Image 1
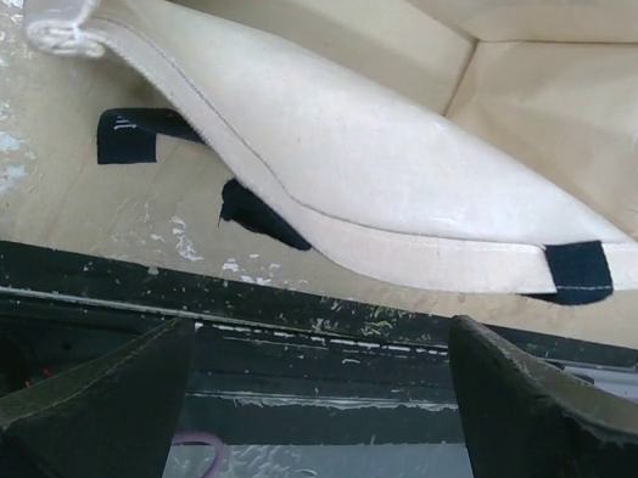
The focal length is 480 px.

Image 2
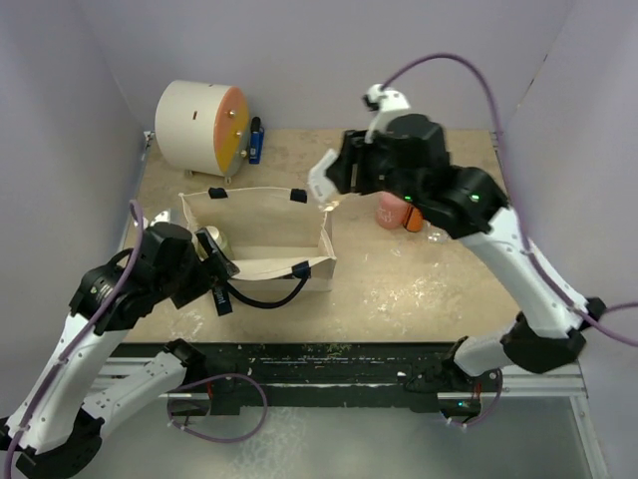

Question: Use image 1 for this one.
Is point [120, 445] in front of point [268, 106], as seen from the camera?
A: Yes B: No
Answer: A: Yes

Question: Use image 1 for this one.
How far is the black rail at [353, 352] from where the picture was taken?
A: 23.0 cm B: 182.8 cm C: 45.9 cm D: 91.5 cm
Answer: C: 45.9 cm

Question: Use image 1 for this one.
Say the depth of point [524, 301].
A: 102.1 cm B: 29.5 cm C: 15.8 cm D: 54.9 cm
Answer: D: 54.9 cm

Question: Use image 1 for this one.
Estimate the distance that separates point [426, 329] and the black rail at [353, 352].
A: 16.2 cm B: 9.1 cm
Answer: B: 9.1 cm

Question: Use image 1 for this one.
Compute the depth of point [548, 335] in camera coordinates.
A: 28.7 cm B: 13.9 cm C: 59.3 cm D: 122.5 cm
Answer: C: 59.3 cm

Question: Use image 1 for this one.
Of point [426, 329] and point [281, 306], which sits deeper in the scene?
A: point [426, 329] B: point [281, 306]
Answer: A: point [426, 329]

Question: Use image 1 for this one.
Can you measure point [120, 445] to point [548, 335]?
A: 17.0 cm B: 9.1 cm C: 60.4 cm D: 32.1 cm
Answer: C: 60.4 cm

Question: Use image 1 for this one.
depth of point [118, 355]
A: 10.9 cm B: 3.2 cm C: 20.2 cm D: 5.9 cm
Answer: A: 10.9 cm

